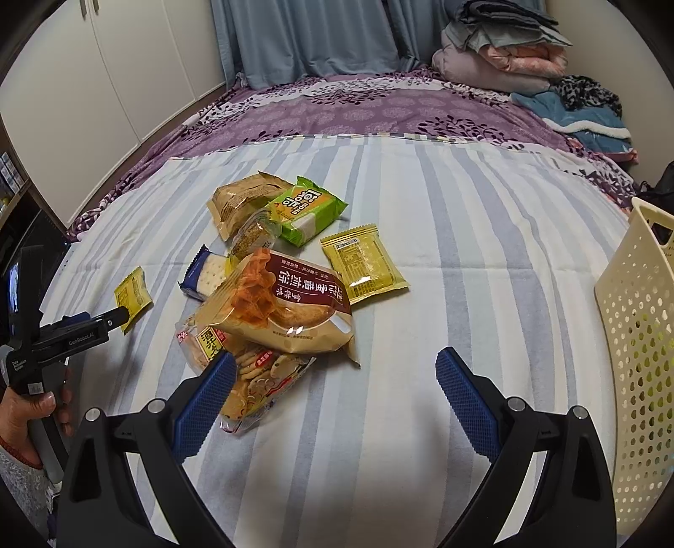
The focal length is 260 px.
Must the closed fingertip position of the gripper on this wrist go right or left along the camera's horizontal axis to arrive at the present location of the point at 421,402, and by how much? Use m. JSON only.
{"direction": "right", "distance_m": 0.054}

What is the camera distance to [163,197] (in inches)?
16.07

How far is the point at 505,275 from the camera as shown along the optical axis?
0.632 ft

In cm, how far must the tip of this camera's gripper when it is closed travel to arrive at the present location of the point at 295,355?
3.5

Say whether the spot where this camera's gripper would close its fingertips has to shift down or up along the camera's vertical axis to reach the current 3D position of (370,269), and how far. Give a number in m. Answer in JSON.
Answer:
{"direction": "up", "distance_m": 0.043}

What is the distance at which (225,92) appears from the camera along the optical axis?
1.07m

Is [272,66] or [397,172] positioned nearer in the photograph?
[397,172]

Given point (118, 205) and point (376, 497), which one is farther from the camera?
point (118, 205)

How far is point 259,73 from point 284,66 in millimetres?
158

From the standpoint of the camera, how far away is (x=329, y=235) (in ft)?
0.83

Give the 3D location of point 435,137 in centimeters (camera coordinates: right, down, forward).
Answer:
(23.9, -33.8, 52.8)

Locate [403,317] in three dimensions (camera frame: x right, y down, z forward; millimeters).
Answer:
(50, 30, 189)

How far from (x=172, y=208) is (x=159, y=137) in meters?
0.76

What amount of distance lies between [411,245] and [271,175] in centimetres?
19.5

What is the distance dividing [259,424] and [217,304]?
0.09 metres

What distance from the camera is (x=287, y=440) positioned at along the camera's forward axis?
0.14 meters

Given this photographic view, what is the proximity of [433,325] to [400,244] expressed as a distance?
0.08m

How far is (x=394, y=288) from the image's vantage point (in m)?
0.20

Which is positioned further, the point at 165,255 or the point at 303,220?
the point at 165,255

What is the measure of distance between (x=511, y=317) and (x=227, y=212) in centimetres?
29.0

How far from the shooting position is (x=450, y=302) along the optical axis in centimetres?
18.8

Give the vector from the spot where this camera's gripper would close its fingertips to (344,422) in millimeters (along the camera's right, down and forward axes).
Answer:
(4, 57, 20)

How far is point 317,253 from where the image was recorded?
0.24 metres

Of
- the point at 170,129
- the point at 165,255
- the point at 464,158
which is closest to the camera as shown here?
the point at 165,255

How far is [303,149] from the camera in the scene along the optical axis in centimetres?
53.7

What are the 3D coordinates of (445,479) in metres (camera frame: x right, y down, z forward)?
(0.068, 0.125, 0.114)

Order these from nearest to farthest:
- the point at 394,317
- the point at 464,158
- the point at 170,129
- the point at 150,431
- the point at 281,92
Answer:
the point at 150,431 → the point at 394,317 → the point at 464,158 → the point at 170,129 → the point at 281,92
